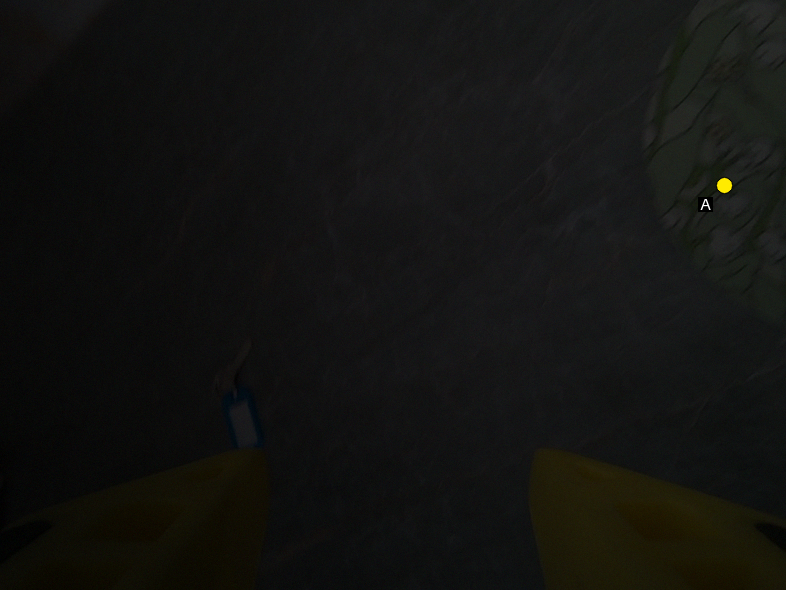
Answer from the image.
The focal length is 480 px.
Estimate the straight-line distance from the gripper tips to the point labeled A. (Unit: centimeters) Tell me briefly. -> My estimate: 17.7 cm.
